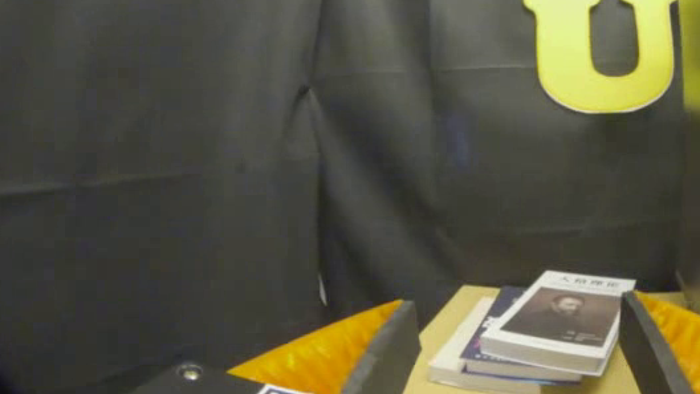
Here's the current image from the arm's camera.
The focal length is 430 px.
### Along the viewing direction, how far away is the surface at <304, 139> (centimeters)? Roughly is fine.
106

### Along the viewing direction, how far away is the surface at <597, 358> (centimeters)? Roughly is fine.
45

### Along the viewing direction, how far away is the surface at <268, 224> (centimeters)? Roughly is fine.
98

### Along the viewing direction, how far away is the surface at <403, 226> (centimeters)? Roughly is fine.
104

### Along the viewing direction, how far away is the surface at <524, 55> (centimeters)? Roughly is fine.
81

### Along the viewing direction, how far away is the surface at <691, 59> (centimeters)? Roughly is fine.
44

### Say the depth of the surface at <403, 175>. Measure in centimeters. Roughly is fine.
101

### What's the straight distance from the surface at <304, 139> over to the surface at <524, 55> (centimeters)? Roughly is fine.
58

